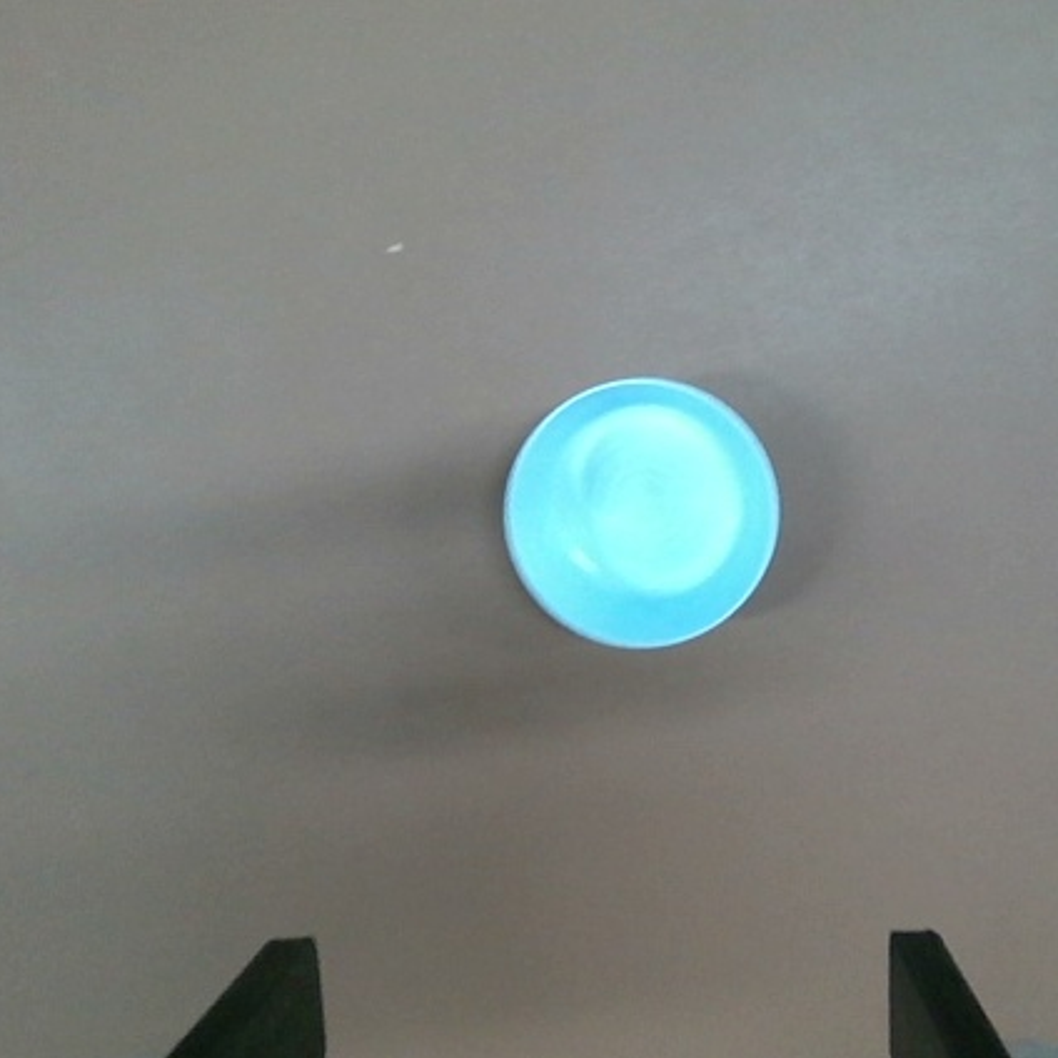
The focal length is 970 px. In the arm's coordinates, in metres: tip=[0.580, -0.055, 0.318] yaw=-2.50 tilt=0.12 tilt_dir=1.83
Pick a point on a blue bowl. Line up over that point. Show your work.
Blue bowl: at (645, 512)
Spot straight below the gripper: (671, 573)
Offset right in the image ≈ -0.012 m
Offset up in the image ≈ 0.030 m
Image right, in the arm's axes = (cos(yaw), sin(yaw)) = (cos(-2.50), sin(-2.50)) = (-0.801, -0.598)
Image up, in the arm's axes = (-sin(yaw), cos(yaw)) = (0.598, -0.801)
Move = offset right * image right + offset up * image up = -0.012 * (-0.801, -0.598) + 0.030 * (0.598, -0.801) = (0.028, -0.017) m
Goal = tip + move = (0.580, -0.055) + (0.028, -0.017) = (0.608, -0.072) m
Length of the move = sqrt(0.028^2 + (-0.017)^2) = 0.033 m
Lined up to begin with (within 0.02 m)? 0.033 >= 0.02, so no
